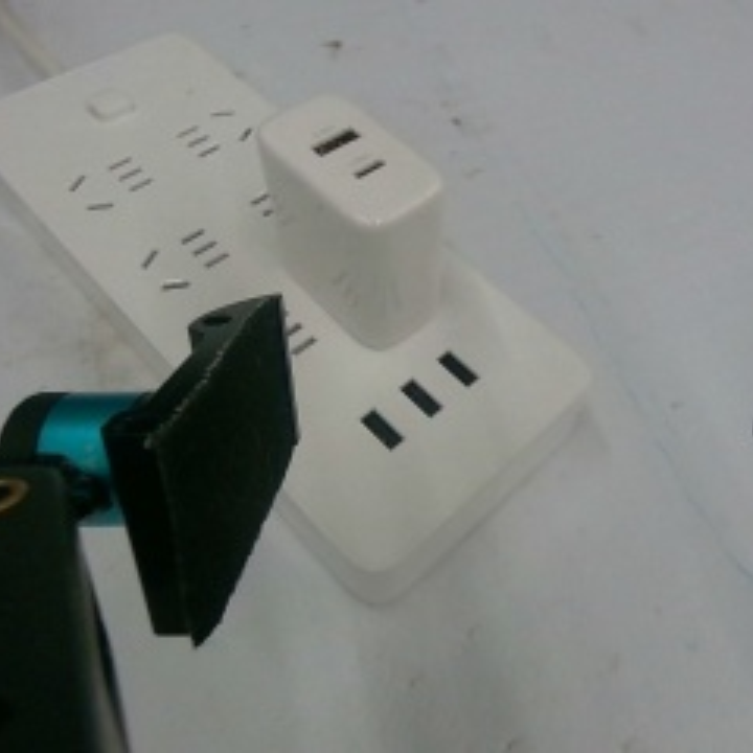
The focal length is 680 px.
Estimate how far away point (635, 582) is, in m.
0.193
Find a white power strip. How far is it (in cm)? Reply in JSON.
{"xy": [120, 145], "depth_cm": 22.5}
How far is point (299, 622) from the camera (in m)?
0.178
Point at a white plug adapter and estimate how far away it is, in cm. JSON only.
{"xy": [356, 189], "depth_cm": 15.7}
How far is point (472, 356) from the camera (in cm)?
19.3
